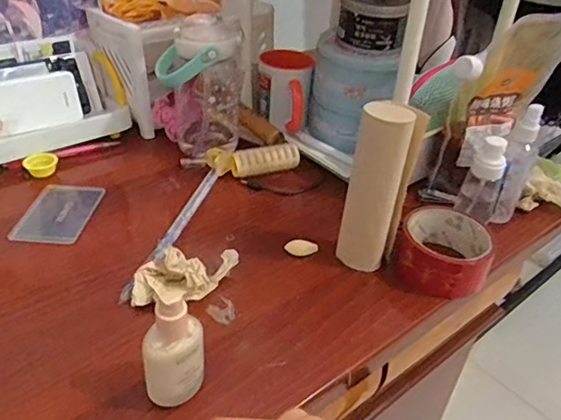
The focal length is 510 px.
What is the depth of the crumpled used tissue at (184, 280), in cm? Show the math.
Edges: (134, 275), (238, 263)
True span ~ 9.7 cm
Span in the image = sqrt((238 - 134)**2 + (275 - 263)**2) = 105 px
Depth = focal length * true span / span in the image = 510 * 9.7 / 105 = 47.1 cm
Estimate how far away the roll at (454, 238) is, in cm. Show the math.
Edges: (394, 254), (494, 254)
True span ~ 10.1 cm
Span in the image = 494 - 394 = 100 px
Depth = focal length * true span / span in the image = 510 * 10.1 / 100 = 51.5 cm
